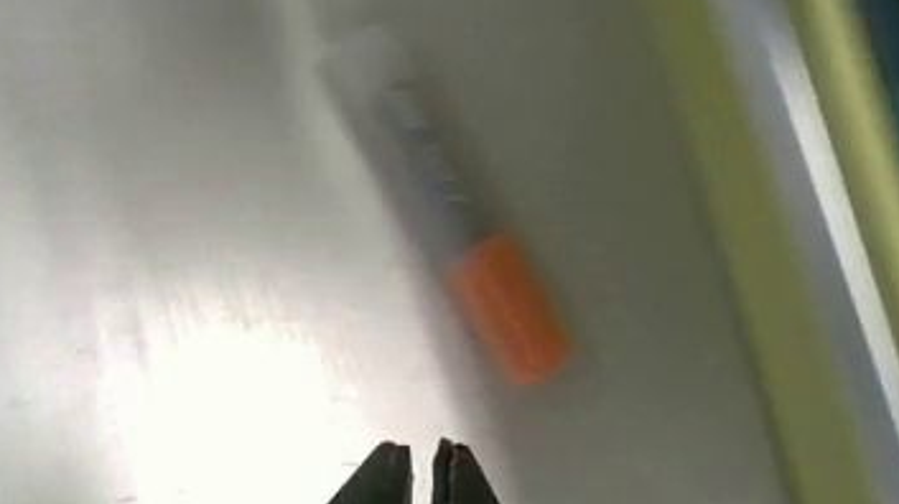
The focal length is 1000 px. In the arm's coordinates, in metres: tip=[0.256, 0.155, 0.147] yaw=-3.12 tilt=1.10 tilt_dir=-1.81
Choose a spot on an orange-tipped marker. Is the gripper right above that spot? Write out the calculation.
Orange-tipped marker: pixel (375, 77)
Going straight down, the gripper lands at: (215, 487)
Error right in the image ≈ 0.042 m
Error up in the image ≈ 0.125 m
Image right, in the arm's axes = (cos(yaw), sin(yaw)) = (cos(-3.12), sin(-3.12)) = (-1.000, -0.022)
Image up, in the arm's axes = (-sin(yaw), cos(yaw)) = (0.022, -1.000)
Move = error right × image right + error up × image up = 0.042 × (-1.000, -0.022) + 0.125 × (0.022, -1.000) = (-0.039, -0.126) m
Target = tip + move = (0.256, 0.155) + (-0.039, -0.126) = (0.217, 0.029) m
Length of the move = √((-0.039)² + (-0.126)²) = 0.132 m
Lined up (within 0.02 m)? 0.132 ≥ 0.02, so no
